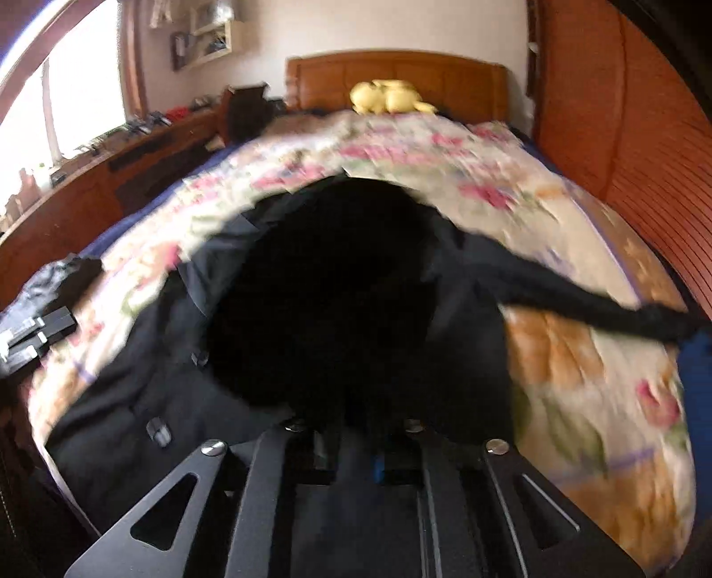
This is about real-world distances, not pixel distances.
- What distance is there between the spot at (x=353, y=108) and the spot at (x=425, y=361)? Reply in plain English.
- 68.2 in or so.
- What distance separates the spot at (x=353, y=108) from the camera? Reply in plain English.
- Depth: 55.5 in.
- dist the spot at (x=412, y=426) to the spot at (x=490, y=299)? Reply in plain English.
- Somewhere around 8.9 in.
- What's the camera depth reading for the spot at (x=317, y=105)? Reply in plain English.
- Approximately 56.7 in.
